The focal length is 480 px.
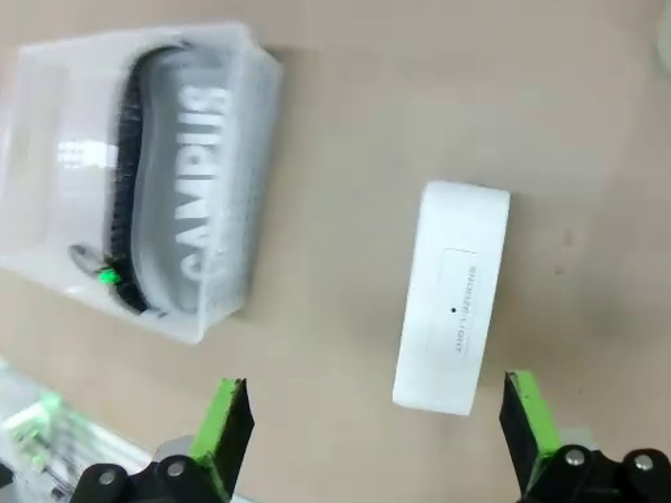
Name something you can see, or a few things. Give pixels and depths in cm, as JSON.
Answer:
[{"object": "box", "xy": [457, 296], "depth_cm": 24.7}]

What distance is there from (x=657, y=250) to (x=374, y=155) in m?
0.208

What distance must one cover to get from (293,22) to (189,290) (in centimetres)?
21.9

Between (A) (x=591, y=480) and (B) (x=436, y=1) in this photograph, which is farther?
(B) (x=436, y=1)

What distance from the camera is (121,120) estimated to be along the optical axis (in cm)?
28.9

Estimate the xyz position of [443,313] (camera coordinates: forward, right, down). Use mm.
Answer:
(251, 58, 34)

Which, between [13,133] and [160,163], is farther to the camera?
[13,133]

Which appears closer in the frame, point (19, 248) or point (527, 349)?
point (527, 349)

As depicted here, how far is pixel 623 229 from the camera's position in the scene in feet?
0.895

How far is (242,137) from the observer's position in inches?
12.62

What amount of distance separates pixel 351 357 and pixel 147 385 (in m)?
0.216

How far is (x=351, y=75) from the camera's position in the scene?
12.97 inches

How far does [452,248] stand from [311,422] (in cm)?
20.1

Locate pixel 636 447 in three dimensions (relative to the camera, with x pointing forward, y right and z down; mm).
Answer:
(279, 220, 146)

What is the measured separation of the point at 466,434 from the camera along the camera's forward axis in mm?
324

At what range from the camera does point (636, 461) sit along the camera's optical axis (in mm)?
99

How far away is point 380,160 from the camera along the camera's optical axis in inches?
12.89

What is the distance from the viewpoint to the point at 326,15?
1.088 ft
